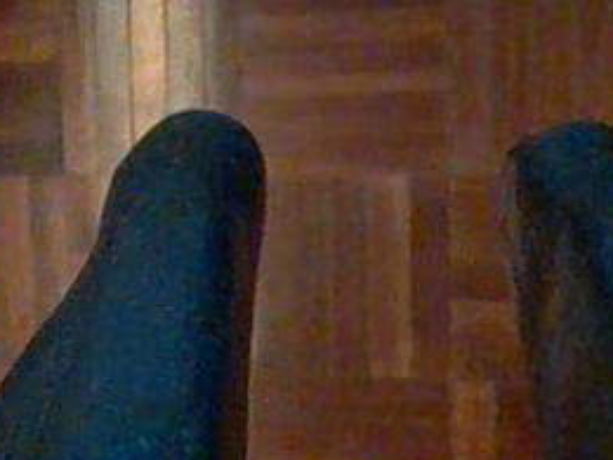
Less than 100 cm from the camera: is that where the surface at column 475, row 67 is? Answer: yes
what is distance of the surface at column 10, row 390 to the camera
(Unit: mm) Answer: roughly 66 mm
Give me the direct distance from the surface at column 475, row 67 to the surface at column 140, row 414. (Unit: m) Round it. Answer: roughly 0.56 m
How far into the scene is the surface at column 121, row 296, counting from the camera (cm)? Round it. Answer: roughly 7 cm
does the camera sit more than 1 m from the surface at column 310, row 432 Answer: no
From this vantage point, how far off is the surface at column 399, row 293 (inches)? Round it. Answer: roughly 25 in
